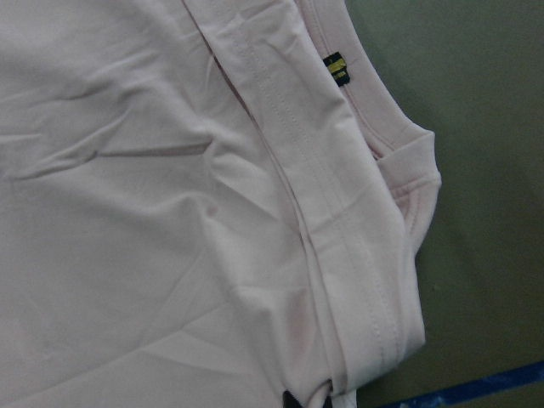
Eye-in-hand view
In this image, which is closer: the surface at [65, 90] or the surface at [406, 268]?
The surface at [406, 268] is the nearer one.

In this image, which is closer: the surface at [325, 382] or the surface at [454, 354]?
The surface at [325, 382] is the nearer one.

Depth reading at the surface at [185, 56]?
About 9 in.

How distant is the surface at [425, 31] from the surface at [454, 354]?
Roughly 7 in.

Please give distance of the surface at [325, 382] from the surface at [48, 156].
They're about 8 in apart.

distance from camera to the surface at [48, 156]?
9 in, roughly.

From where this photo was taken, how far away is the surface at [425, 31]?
It's 8 in away.

